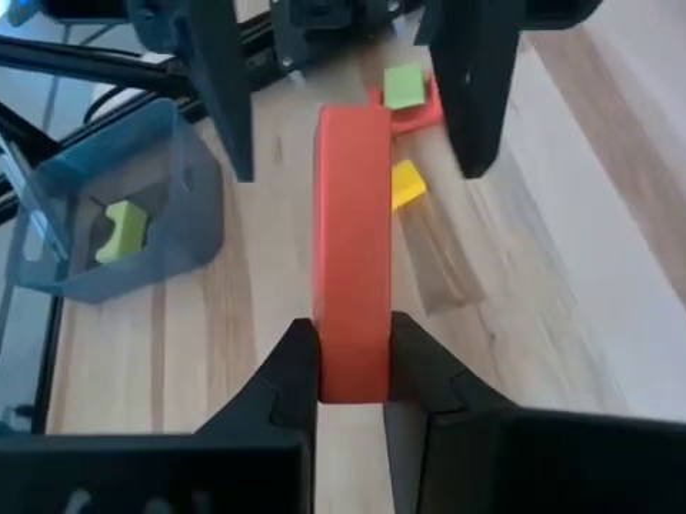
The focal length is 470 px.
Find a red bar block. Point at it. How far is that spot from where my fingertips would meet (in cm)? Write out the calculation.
Where the fingertips would meet: pixel (332, 341), depth ≈ 10.9 cm
Red bar block: pixel (355, 126), depth ≈ 9.7 cm
Ahead = object depth - fingertip depth = 9.7 - 10.9 = -1.2 cm
Right of the fingertips ≈ 0.4 cm
Down from the fingertips ≈ -4.7 cm
Straight-line distance = sqrt(ahead^2 + right^2 + down^2) = sqrt((-1.2)^2 + 0.4^2 + (-4.7)^2) = 4.9 cm
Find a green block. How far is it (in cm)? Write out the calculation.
Pixel: (405, 77)
Opposite edges: (385, 87), (423, 87)
Apparent size = 423 - 385 = 38 px
True size ≈ 2.9 cm
Distance = focal length * true size / apparent size = 470 * 2.9 / 38 = 35.9 cm
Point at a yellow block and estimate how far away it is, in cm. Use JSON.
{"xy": [408, 186], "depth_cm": 34.2}
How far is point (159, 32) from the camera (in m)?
0.136
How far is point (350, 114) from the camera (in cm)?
9.8
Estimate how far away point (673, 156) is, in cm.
27.5
